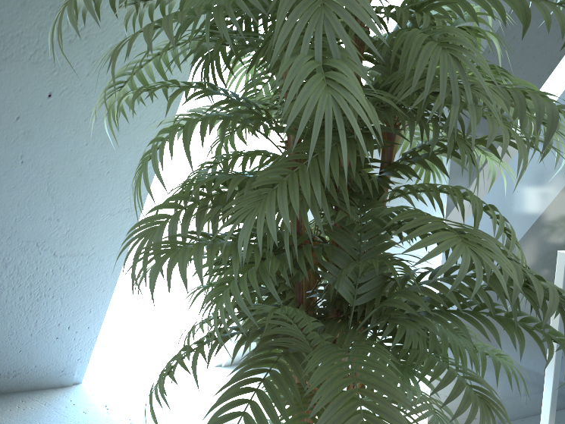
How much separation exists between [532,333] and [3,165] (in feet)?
5.13

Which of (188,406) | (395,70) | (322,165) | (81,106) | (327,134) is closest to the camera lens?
(327,134)

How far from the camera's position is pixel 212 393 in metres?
3.02

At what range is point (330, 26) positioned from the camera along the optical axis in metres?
0.91

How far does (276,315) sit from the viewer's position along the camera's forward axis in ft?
3.86

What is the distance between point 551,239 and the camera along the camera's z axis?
7.45 ft

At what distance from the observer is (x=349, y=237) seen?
122 cm

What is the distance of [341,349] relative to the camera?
1.17 metres

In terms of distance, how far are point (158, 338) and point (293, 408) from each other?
8.31 feet

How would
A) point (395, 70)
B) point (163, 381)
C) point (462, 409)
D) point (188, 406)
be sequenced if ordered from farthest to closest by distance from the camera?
point (188, 406) > point (163, 381) > point (395, 70) > point (462, 409)

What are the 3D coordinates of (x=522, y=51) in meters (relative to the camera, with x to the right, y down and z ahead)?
(0.83, -0.55, 2.36)

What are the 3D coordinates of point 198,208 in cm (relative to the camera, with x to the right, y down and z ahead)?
(-14, -1, 112)

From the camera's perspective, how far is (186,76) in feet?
6.70

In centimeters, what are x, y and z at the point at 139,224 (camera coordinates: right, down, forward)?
(-24, 2, 113)

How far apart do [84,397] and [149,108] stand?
143cm

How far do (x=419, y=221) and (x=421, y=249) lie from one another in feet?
6.12

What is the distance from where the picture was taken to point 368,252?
4.00ft

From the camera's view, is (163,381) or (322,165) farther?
(163,381)

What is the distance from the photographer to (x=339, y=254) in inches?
47.5

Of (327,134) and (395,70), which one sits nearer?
(327,134)

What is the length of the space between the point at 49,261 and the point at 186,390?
100cm

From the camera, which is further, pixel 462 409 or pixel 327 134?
pixel 462 409

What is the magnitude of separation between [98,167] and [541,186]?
57.8 inches
